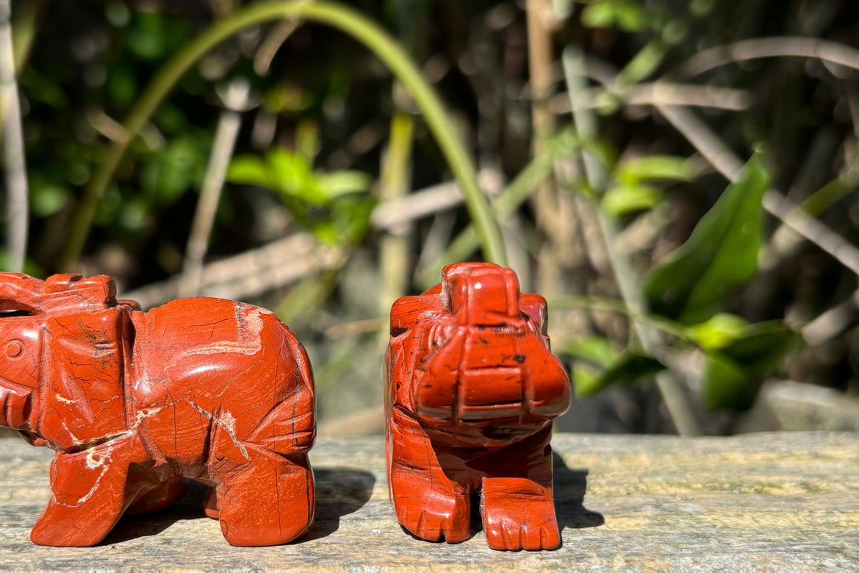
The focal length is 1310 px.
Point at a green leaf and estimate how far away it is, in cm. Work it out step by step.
Position in the image: (713, 253)
Endpoints: (668, 317), (767, 173)
Size in pixels = sqrt((767 - 668)^2 + (317 - 173)^2) = 175 px
True size: about 2.9 cm
Depth = focal length * true size / size in pixels = 1310 * 2.9 / 175 = 21.7 cm
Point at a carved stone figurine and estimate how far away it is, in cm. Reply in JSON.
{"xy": [140, 404], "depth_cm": 16.8}
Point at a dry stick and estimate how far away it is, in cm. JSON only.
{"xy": [593, 158], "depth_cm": 27.6}
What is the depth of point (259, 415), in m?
0.168
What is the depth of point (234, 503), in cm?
17.3
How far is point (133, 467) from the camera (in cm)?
17.2
